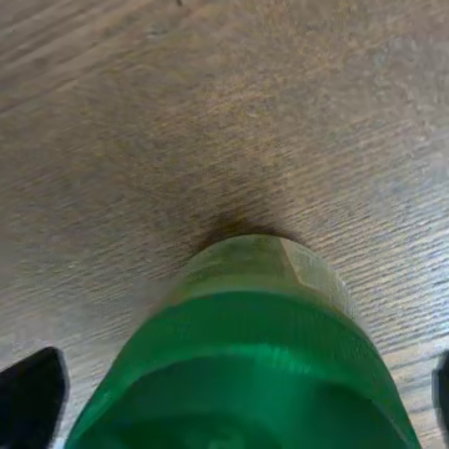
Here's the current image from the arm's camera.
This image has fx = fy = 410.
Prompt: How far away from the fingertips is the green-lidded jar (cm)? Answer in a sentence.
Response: From the fingertips, the distance to the green-lidded jar comes to 2.9 centimetres.

